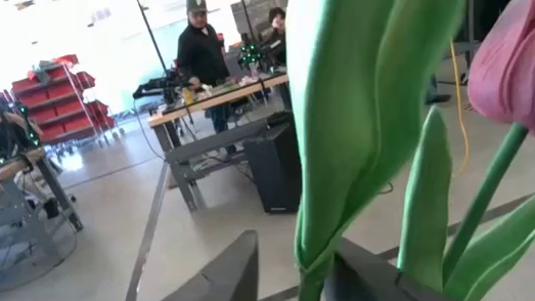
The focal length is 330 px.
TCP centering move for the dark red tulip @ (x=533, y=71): Right: 58 millimeters and up: 54 millimeters
